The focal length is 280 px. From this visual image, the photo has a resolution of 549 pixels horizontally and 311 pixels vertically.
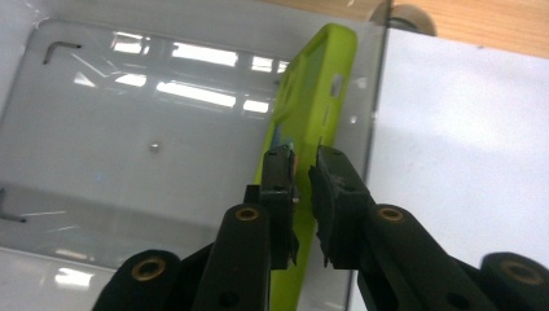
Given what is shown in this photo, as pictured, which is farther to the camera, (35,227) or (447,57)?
(447,57)

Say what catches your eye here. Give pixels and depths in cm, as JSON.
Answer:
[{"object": "small hex key", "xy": [65, 44], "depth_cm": 20.4}, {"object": "lime green phone case", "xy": [317, 78], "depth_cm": 12.0}, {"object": "tiny screw", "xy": [154, 148], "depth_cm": 19.4}]

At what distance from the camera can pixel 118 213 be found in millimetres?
188

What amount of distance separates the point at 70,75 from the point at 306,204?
0.201 m

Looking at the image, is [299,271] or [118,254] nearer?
[299,271]

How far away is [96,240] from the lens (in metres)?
0.185

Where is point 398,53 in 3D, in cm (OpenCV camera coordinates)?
(9.2, -7.5, 20.8)

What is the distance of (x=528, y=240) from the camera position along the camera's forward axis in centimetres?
18.9

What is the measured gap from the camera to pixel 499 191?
0.194 m

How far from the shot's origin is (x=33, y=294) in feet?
0.591

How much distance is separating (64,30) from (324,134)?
216 mm

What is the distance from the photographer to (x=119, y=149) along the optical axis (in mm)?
194

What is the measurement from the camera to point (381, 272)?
0.069 m

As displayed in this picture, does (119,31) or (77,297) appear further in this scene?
(119,31)

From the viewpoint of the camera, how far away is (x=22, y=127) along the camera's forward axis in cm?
19.5

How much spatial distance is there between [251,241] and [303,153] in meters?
0.055

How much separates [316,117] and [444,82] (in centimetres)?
14.8

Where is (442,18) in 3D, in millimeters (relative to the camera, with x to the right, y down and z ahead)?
(137, -111, 227)
